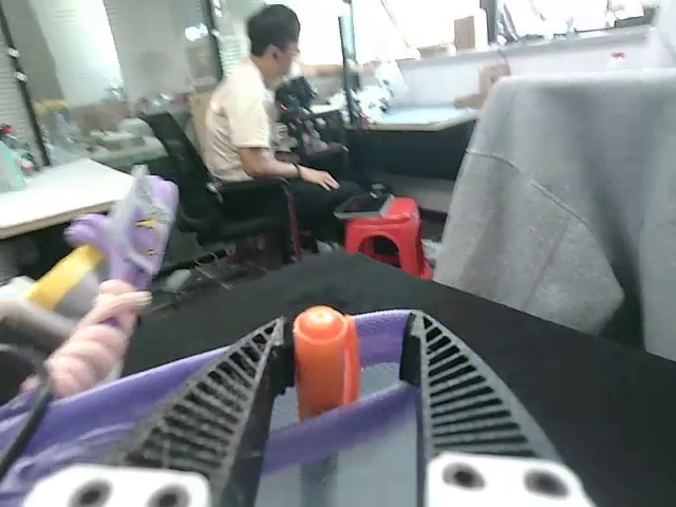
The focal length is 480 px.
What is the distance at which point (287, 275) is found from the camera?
2.170 ft

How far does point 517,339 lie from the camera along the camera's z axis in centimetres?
46.3

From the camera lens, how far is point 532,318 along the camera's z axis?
1.613 ft

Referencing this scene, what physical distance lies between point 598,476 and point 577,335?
0.538 ft

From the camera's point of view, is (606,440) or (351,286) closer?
(606,440)

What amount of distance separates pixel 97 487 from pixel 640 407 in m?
0.41

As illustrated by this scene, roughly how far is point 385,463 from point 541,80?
0.42 meters

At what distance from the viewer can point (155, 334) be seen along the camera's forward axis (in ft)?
1.88

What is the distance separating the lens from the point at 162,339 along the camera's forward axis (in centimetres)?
55.6

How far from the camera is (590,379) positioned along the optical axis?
1.320ft

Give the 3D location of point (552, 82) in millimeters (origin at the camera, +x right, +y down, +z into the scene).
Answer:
(238, -178, 520)

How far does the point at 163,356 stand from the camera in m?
0.53

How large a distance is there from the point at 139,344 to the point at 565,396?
442 mm

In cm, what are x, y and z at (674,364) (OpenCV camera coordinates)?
(28.8, 9.9, 40.3)

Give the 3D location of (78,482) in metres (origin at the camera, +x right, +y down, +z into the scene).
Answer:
(-0.040, 0.037, 0.075)

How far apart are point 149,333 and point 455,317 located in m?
0.36

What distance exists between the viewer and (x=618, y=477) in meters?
0.32

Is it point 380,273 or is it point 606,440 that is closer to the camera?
point 606,440

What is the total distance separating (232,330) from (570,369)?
1.146 feet

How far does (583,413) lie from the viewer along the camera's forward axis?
1.215 feet
